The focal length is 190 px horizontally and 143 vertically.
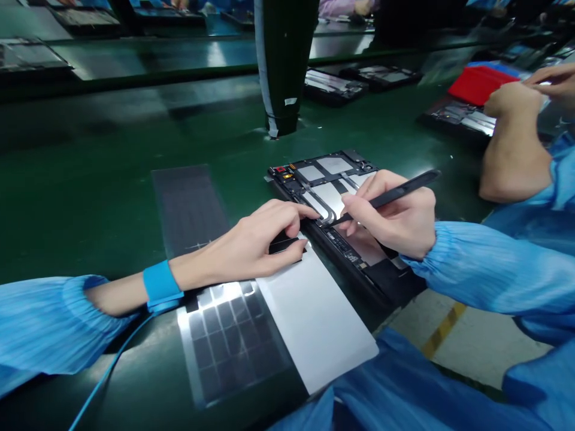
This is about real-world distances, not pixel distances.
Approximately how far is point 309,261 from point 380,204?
105 mm

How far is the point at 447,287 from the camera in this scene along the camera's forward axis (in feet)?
0.49

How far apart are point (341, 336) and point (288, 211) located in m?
0.15

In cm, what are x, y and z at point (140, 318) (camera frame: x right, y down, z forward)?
(-12.6, 11.7, 16.2)

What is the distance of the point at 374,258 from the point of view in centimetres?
18.9

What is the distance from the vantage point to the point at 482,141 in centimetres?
37.0

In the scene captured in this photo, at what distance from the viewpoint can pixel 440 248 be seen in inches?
5.96

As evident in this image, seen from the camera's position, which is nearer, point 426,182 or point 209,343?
point 426,182

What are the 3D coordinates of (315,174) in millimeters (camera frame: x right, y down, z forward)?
(39, -74, 255)

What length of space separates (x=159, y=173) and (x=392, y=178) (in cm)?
28.8

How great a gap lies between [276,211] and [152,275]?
0.398ft

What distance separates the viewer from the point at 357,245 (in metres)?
0.20

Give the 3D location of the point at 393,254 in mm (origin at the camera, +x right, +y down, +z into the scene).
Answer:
(114, 55, 196)

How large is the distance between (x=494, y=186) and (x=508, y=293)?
22.8cm

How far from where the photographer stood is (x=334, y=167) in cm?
26.7

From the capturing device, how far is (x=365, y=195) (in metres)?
0.16

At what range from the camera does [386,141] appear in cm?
35.7

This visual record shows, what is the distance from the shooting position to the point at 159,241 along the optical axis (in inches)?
8.22

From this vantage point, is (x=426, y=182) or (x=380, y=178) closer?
(x=426, y=182)

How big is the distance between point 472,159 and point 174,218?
53.2 centimetres
